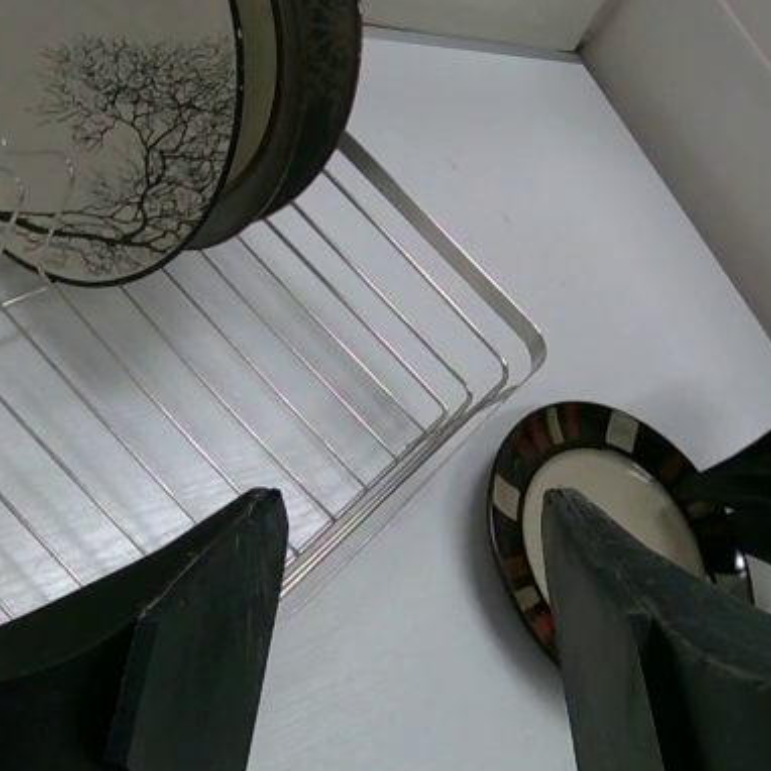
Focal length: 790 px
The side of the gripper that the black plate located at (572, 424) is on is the right.
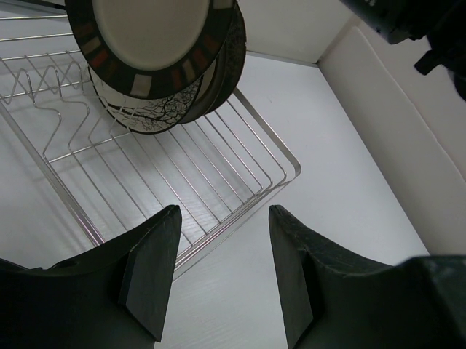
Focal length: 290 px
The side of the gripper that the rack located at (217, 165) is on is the left.
